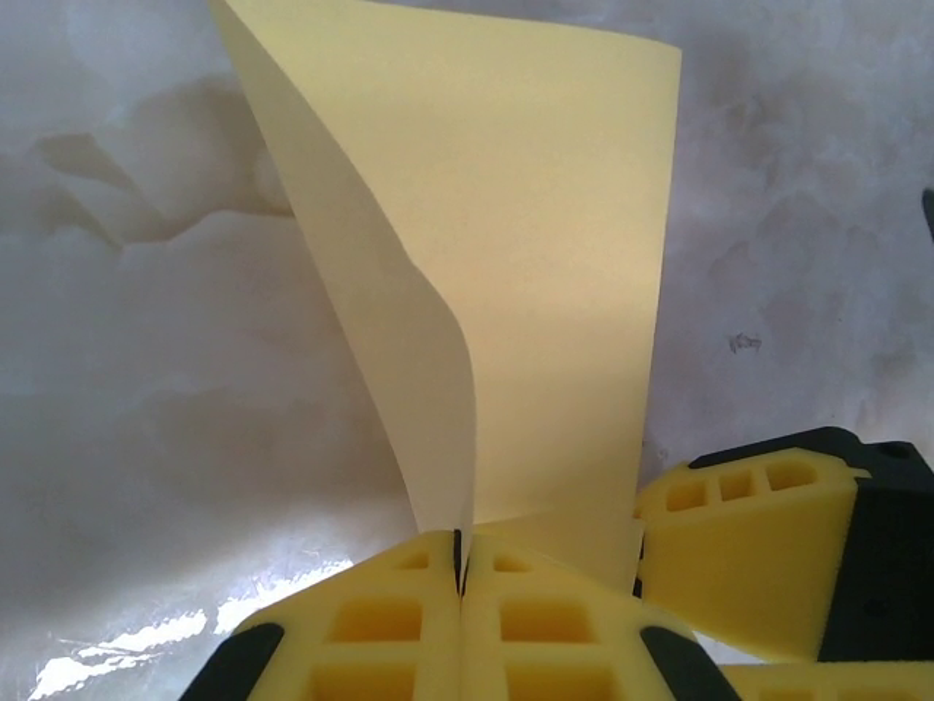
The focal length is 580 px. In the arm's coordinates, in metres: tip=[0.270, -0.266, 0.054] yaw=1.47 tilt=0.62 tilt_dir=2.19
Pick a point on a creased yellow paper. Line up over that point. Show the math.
Creased yellow paper: at (539, 263)
Spot straight below the gripper: (375, 497)
Gap right in the picture ≈ 0.043 m
Gap up in the picture ≈ 0.054 m
Picture right, in the arm's axes = (cos(yaw), sin(yaw)) = (cos(1.47), sin(1.47)) = (0.101, 0.995)
Picture up, in the arm's axes = (-sin(yaw), cos(yaw)) = (-0.995, 0.101)
Move = gap right × picture right + gap up × picture up = 0.043 × (0.101, 0.995) + 0.054 × (-0.995, 0.101) = (-0.049, 0.048) m
New position = tip + move = (0.270, -0.266) + (-0.049, 0.048) = (0.221, -0.218) m
Length of the move = √((-0.049)² + 0.048²) = 0.069 m
Lined up before the move (within 0.02 m)? 0.069 ≥ 0.02, so no
